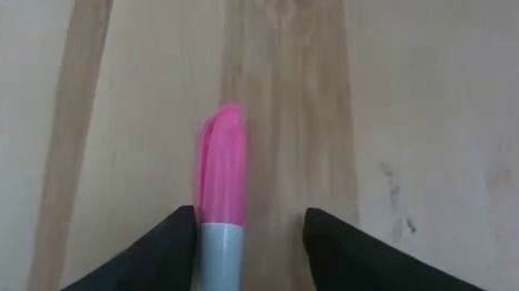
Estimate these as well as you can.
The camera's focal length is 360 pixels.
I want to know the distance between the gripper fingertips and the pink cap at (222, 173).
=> Approximately 1.7 cm
